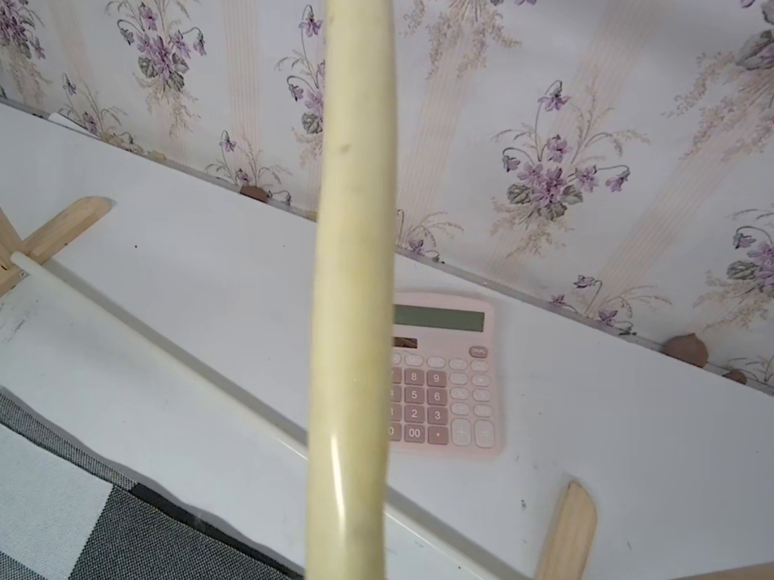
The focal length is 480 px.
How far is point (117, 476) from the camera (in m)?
0.401
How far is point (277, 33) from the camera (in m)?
0.474
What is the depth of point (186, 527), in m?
0.383
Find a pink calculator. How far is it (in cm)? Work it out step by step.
Pixel: (447, 416)
Edges: (444, 454), (451, 295)
Size in pixels = √((451 - 444)² + (454 - 295)²) = 159 px
Real size ≈ 14.7 cm
Distance = focal length · real size / size in pixels = 480 · 14.7 / 159 = 44.4 cm
